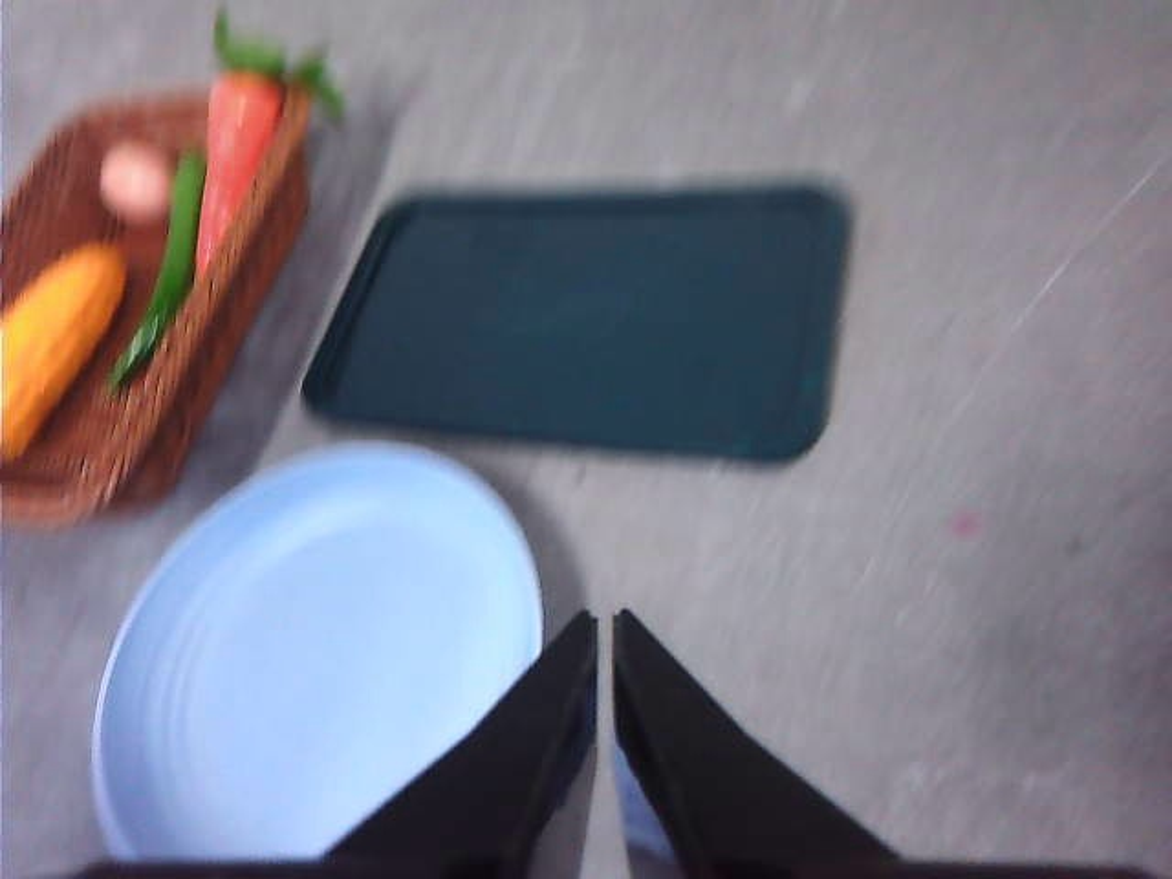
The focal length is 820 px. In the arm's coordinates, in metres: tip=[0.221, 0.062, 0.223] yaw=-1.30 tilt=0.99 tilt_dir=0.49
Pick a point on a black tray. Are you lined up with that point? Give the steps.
Black tray: pixel (586, 321)
Where the gripper would land if lowered straight down: (781, 833)
Error right in the picture ≈ -0.068 m
Error up in the picture ≈ 0.234 m
Picture right, in the arm's axes = (cos(yaw), sin(yaw)) = (cos(-1.30), sin(-1.30)) = (0.267, -0.964)
Picture up, in the arm's axes = (-sin(yaw), cos(yaw)) = (0.964, 0.267)
Move = error right · picture right + error up · picture up = -0.068 · (0.267, -0.964) + 0.234 · (0.964, 0.267) = (0.207, 0.128) m
New position = tip + move = (0.221, 0.062) + (0.207, 0.128) = (0.428, 0.190) m
Length of the move = √(0.207² + 0.128²) = 0.243 m
Lined up (within 0.02 m)? 0.243 ≥ 0.02, so no
